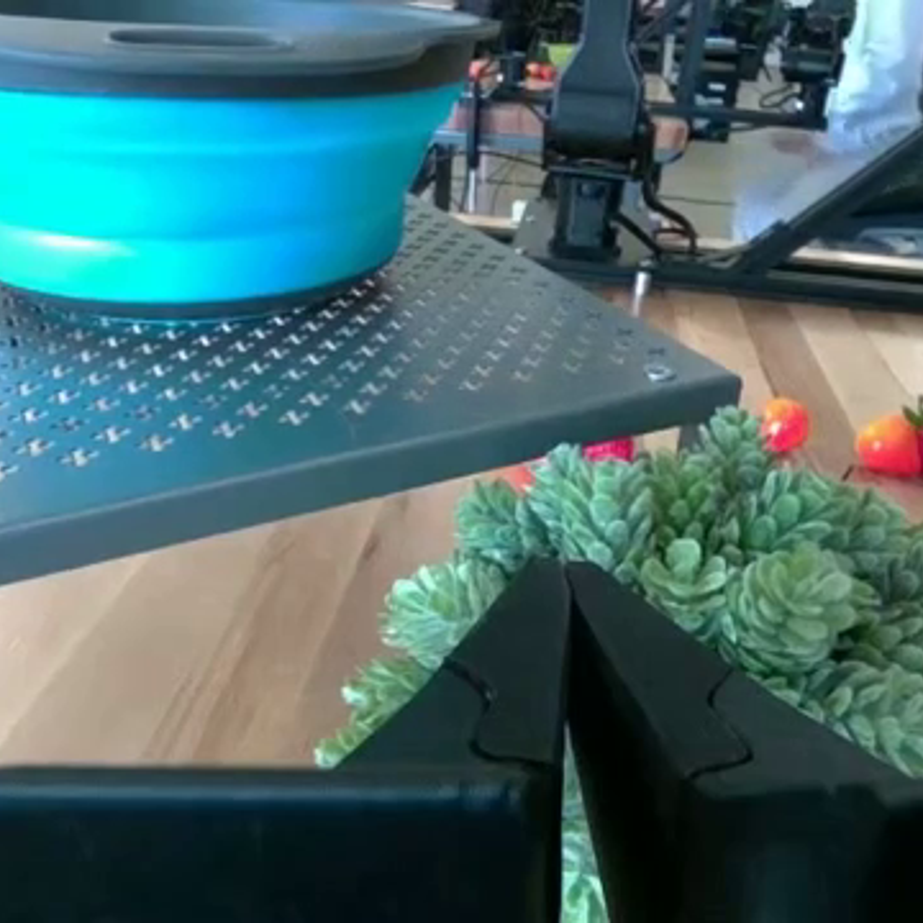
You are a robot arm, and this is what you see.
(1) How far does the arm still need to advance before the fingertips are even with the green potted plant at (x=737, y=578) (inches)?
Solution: 2.0 inches
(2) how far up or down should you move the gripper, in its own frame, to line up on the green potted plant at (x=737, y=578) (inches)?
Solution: 0.8 inches down
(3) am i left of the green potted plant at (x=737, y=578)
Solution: yes
